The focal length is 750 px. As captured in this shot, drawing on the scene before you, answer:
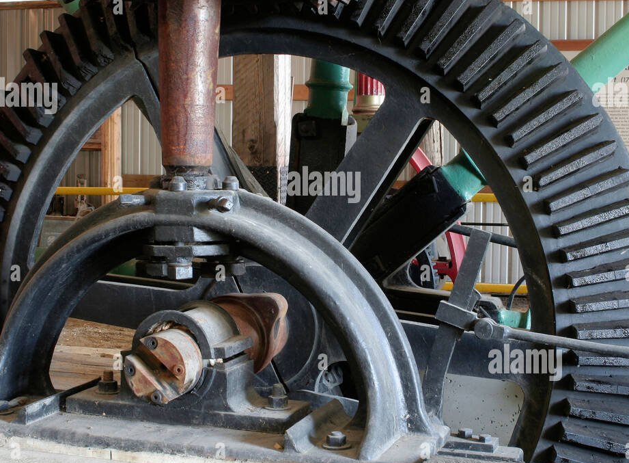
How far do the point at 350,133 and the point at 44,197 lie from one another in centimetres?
104

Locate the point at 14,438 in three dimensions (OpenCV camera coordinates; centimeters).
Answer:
(-41, 29, 105)

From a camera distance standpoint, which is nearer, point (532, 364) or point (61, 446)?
point (61, 446)

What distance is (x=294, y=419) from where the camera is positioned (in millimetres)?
1051

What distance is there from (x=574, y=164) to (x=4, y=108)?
1182 mm

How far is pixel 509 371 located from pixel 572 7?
7.72 metres

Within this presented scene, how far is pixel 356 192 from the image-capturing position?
1511mm

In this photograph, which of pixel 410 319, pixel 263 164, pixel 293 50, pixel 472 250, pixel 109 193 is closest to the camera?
pixel 472 250

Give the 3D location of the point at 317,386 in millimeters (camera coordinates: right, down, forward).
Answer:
(7, 305, 1482)

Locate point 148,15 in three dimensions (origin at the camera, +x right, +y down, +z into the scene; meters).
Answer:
(-0.34, -0.44, 1.54)

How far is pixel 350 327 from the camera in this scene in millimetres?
982

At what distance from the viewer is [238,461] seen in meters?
0.97

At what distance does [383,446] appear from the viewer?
0.97m

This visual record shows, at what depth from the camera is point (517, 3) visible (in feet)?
27.6

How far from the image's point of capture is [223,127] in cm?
944

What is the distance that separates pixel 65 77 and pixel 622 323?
123cm

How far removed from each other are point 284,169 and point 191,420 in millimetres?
1518

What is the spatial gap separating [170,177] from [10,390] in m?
0.43

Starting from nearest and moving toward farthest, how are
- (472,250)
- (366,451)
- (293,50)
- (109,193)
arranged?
(366,451), (472,250), (293,50), (109,193)

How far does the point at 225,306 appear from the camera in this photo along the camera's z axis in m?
1.16

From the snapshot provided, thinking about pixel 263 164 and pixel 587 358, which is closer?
pixel 587 358

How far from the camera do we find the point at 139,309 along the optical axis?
1.76m

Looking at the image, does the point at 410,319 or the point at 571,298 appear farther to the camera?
the point at 410,319
